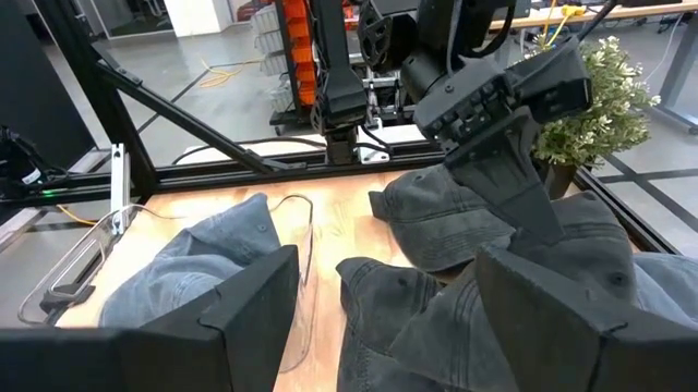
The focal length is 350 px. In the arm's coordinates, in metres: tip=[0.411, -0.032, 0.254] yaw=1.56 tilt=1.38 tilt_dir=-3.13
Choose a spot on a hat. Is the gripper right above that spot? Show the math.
Hat: at (437, 216)
Going straight down, the gripper lands: below the picture
Gap right in the picture ~ 0.081 m
Gap up in the picture ~ 0.291 m
Picture right, in the arm's axes = (cos(yaw), sin(yaw)) = (cos(1.56), sin(1.56)) = (0.011, 1.000)
Picture up, in the arm's axes = (-sin(yaw), cos(yaw)) = (-1.000, 0.011)
Move = gap right * picture right + gap up * picture up = 0.081 * (0.011, 1.000) + 0.291 * (-1.000, 0.011) = (-0.290, 0.084) m
Goal = tip + move = (0.411, -0.032) + (-0.290, 0.084) = (0.121, 0.052) m
Length of the move = sqrt((-0.290)**2 + 0.084**2) = 0.302 m
Lined up (within 0.02 m)? 0.302 >= 0.02, so no
